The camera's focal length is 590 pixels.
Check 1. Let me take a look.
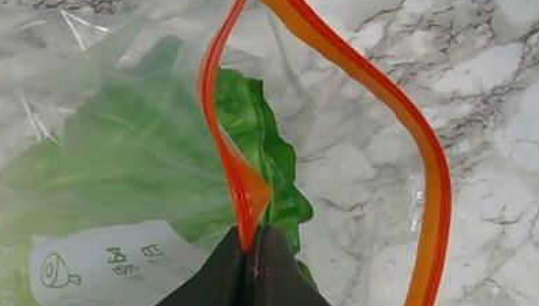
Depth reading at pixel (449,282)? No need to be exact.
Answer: 37cm
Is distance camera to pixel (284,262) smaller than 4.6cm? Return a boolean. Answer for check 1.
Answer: false
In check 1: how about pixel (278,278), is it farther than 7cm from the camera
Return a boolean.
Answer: true
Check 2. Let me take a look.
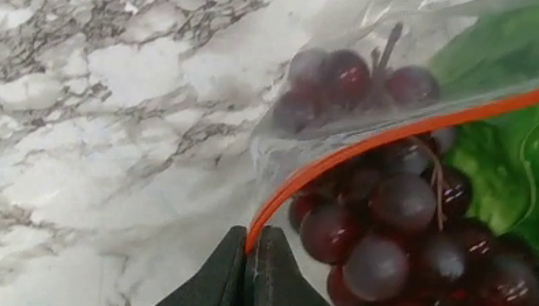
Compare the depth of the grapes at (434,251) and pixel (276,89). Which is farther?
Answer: pixel (276,89)
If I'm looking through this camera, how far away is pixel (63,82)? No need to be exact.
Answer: 37cm
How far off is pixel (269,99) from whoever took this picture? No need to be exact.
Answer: 40cm
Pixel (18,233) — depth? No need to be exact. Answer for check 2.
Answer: 35cm
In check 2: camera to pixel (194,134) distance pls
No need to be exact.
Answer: 39cm
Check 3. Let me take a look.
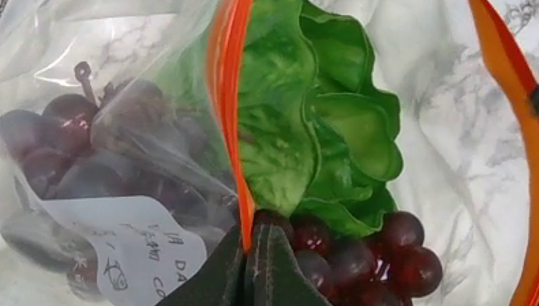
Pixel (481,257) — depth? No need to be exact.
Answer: 47cm
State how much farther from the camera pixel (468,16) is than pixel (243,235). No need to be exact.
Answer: 36cm
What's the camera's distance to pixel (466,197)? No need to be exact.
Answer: 47cm
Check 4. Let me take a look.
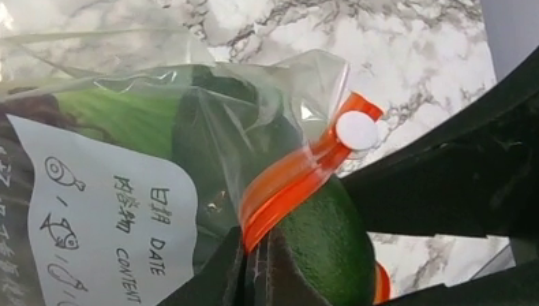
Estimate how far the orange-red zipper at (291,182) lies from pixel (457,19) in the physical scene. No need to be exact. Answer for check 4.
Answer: 60cm
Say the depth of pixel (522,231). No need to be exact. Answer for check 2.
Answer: 20cm
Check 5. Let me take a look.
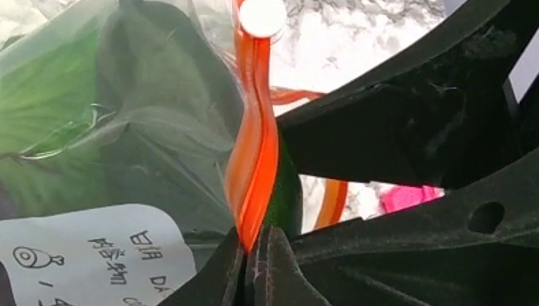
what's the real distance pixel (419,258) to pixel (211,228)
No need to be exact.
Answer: 6cm
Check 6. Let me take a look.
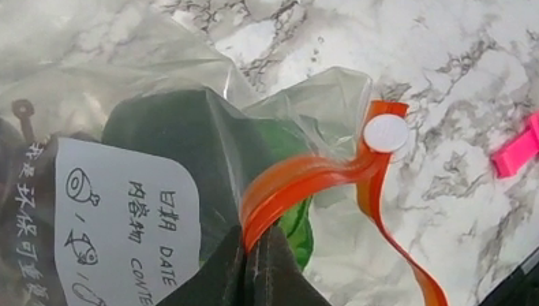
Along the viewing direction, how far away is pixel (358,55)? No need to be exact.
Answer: 50cm
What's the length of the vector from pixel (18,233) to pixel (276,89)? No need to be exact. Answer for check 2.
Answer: 19cm
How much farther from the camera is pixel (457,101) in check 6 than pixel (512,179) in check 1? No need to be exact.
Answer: 16cm
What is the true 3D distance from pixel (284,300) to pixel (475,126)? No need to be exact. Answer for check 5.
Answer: 14cm
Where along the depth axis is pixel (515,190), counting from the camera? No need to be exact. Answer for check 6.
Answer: 59cm
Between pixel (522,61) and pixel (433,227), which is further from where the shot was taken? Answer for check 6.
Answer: pixel (522,61)
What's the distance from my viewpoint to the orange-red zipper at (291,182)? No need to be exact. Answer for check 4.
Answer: 14cm
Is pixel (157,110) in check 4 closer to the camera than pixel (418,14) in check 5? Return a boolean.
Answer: true
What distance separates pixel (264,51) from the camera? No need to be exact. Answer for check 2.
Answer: 40cm
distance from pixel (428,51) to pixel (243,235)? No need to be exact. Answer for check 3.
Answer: 38cm
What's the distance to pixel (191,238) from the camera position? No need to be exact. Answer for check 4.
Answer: 16cm
